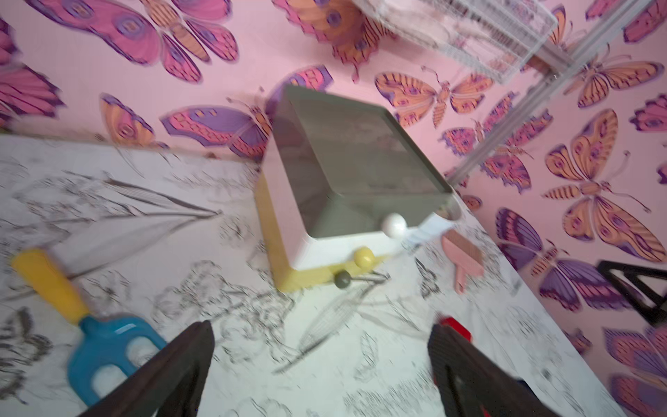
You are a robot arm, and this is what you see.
Prompt: how far apart point column 580, row 310 and point column 419, row 105
(a) 50.1 inches (b) 12.6 inches (c) 25.2 inches
Response: c

Prompt: how far apart point column 482, row 78 and point column 496, row 160
(a) 17.4 inches (b) 25.7 inches (c) 11.8 inches
Response: c

Prompt: how far apart point column 334, row 342 and point column 460, row 285
(a) 6.7 inches (b) 13.5 inches
Response: b

Prompt: Which of point column 580, row 310 and point column 496, row 160 is at the greater distance from the camera?
(a) point column 496, row 160 (b) point column 580, row 310
Response: a

Prompt: Okay, point column 449, row 149 versus point column 460, row 285: which one's closer to the camera?
(a) point column 460, row 285 (b) point column 449, row 149
Response: a

Prompt: depth of point column 419, row 105
(a) 84.5 inches (b) 44.2 inches (c) 23.2 inches (d) 12.1 inches
Response: c

Prompt: Estimate how far from the lens point column 334, row 342 is.
(a) 13.8 inches (b) 28.4 inches (c) 58.3 inches (d) 120.0 inches
Response: a

